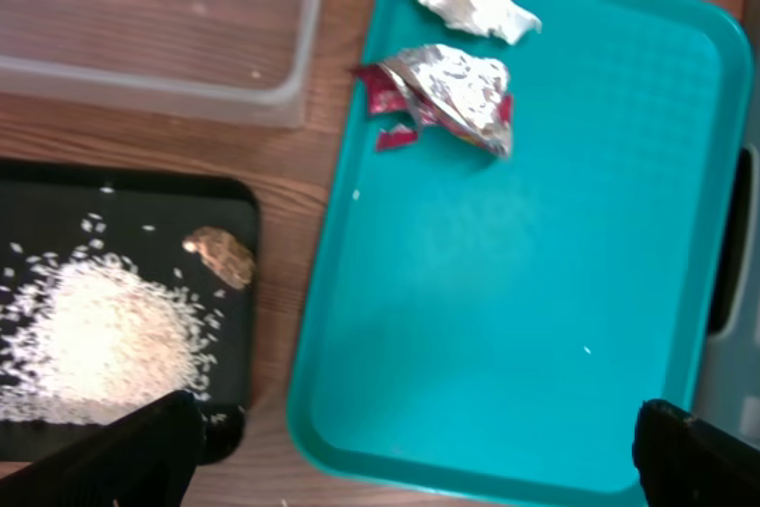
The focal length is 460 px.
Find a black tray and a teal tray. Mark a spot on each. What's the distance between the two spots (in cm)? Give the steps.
Black tray: at (179, 197), depth ≈ 32.5 cm
Teal tray: at (532, 282), depth ≈ 35.4 cm
Difference across the image ≈ 26.6 cm
Depth difference = 35.4 − 32.5 = 2.9 cm
Distance = √(difference across the image² + depth difference²) = √(26.6² + 2.9²) = 26.8 cm
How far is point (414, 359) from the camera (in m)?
0.344
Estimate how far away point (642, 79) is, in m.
0.366
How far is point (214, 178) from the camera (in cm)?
32.6
